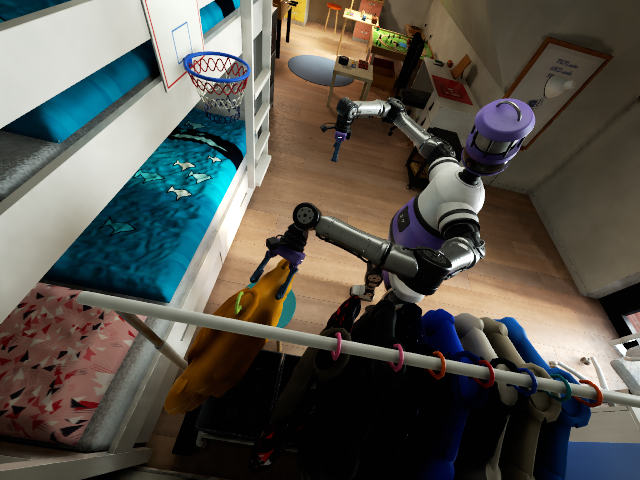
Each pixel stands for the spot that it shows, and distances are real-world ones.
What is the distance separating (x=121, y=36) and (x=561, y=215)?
157.71 inches

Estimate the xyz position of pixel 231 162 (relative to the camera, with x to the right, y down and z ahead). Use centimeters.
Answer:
(-62.8, -55.0, 185.0)

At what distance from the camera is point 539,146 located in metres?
2.97

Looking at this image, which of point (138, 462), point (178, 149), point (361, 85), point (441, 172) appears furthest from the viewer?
point (361, 85)

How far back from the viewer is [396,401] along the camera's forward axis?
52.8cm

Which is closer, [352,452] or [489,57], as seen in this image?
[352,452]

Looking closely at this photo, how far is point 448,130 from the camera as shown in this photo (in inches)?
118.37

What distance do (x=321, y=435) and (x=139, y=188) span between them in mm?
1588

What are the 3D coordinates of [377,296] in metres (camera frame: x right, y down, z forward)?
(0.474, 0.466, 2.152)

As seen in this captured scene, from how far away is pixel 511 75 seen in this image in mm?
2471

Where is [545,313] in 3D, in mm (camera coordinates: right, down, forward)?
(2052, 669, 2373)

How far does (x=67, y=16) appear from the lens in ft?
1.64

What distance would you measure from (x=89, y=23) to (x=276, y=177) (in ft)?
7.33

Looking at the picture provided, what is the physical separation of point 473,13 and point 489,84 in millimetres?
713

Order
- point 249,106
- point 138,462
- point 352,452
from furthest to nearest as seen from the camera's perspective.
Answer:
point 249,106, point 138,462, point 352,452

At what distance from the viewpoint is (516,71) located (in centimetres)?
244.2

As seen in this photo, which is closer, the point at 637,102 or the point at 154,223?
the point at 154,223

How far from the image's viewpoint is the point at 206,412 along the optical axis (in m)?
1.22

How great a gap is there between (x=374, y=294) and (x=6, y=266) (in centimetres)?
186.3

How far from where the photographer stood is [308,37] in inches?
215.90

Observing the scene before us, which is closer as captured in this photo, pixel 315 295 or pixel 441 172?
pixel 441 172

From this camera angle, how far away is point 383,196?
291.3 centimetres

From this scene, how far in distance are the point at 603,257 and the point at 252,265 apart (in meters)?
3.27
